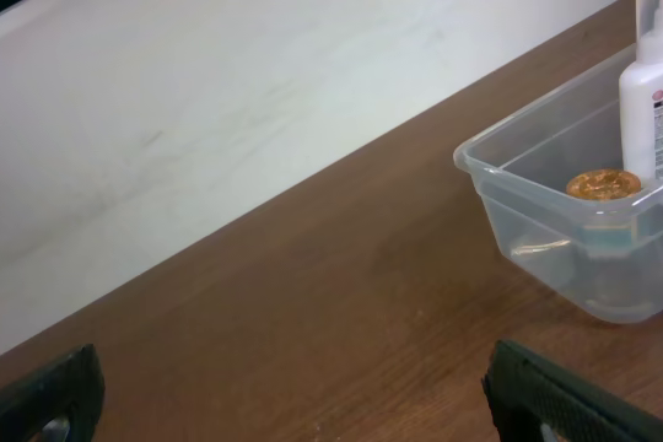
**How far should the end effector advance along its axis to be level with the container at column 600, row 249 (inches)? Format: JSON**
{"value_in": 4.4}

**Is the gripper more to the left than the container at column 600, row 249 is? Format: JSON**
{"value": true}

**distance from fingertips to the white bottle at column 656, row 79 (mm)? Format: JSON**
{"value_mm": 315}

